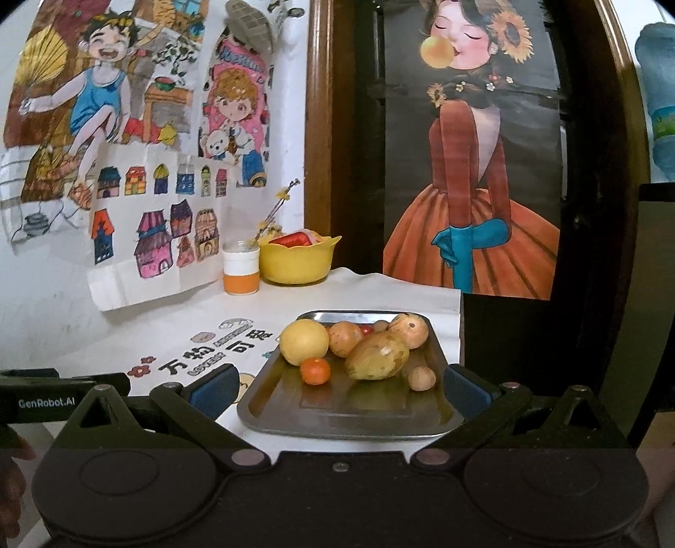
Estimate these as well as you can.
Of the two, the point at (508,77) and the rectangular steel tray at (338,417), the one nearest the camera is the rectangular steel tray at (338,417).
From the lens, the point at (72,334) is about 33.3 cm away.
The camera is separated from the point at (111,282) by 39.3 cm.
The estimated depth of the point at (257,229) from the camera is 76.3 cm.
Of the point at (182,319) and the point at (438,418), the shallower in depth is the point at (438,418).
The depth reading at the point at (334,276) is 79.6 cm.
